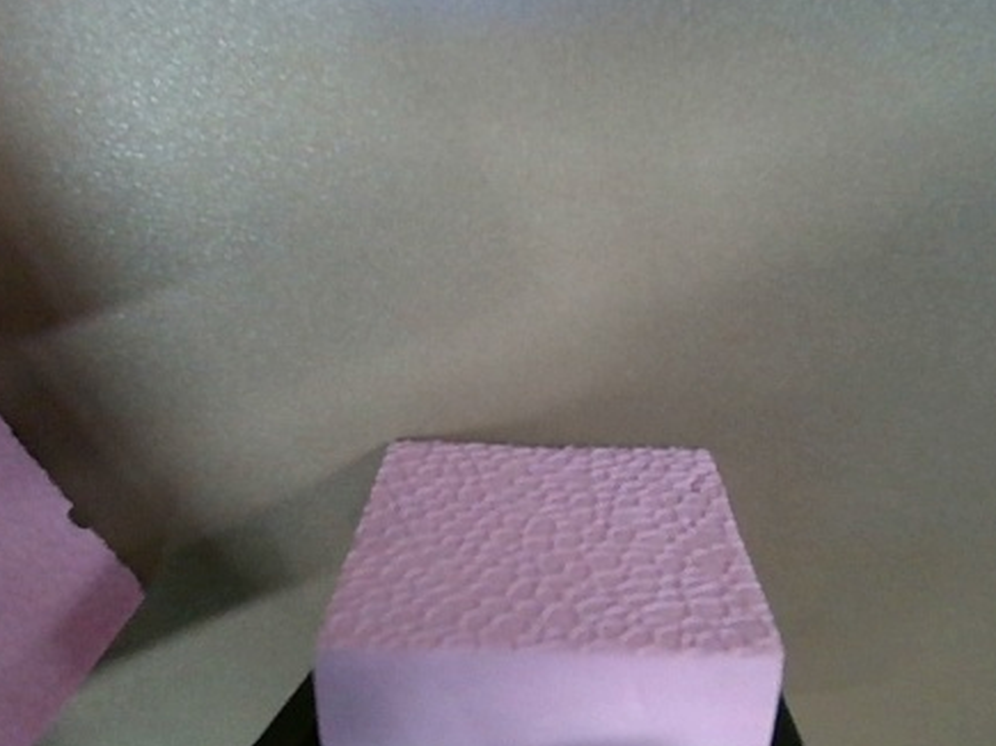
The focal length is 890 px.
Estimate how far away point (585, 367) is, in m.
0.160
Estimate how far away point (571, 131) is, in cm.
14.4
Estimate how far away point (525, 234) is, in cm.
15.0
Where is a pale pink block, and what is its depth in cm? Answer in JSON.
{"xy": [552, 660], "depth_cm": 11.1}
